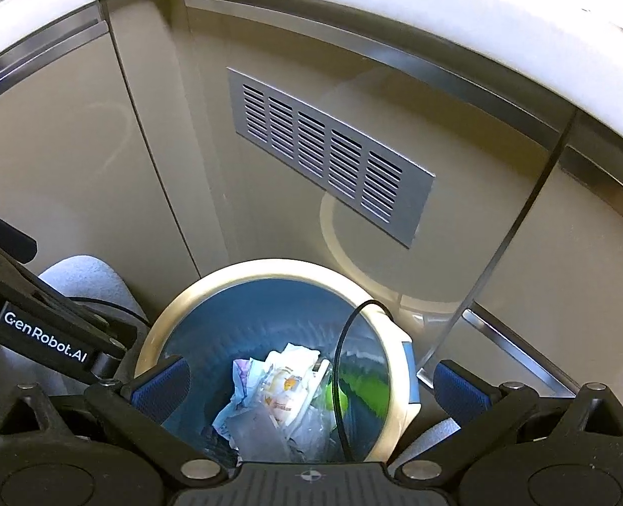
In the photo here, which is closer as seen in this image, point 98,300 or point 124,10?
point 124,10

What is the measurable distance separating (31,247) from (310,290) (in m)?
0.288

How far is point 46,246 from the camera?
1.338ft

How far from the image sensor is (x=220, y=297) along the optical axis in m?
0.430

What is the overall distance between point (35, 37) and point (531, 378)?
552 millimetres

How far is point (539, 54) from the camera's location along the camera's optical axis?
0.377ft

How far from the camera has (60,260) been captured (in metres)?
0.439

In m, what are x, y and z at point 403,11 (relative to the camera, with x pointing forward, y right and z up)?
(0.148, 0.043, 0.116)

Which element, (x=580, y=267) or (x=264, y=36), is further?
(x=264, y=36)

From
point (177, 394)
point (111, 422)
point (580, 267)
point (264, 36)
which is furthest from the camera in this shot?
point (264, 36)

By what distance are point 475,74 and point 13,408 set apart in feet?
0.731

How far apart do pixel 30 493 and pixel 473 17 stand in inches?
7.89

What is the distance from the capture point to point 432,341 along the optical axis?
348mm

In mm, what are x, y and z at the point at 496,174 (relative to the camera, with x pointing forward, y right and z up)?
(191, 105, 46)

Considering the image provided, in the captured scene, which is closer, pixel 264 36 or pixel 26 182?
pixel 264 36

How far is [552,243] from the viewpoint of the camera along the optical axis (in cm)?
18.3

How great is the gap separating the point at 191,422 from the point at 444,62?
0.553m

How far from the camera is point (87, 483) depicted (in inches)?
1.74

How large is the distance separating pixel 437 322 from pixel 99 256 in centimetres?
46.9

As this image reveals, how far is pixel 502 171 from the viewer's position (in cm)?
18.6

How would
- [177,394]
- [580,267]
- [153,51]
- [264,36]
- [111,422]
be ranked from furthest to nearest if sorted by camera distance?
1. [153,51]
2. [264,36]
3. [580,267]
4. [177,394]
5. [111,422]

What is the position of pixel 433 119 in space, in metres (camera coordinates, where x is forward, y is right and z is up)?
(0.203, 0.071, 0.079)

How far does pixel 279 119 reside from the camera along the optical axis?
0.322 metres
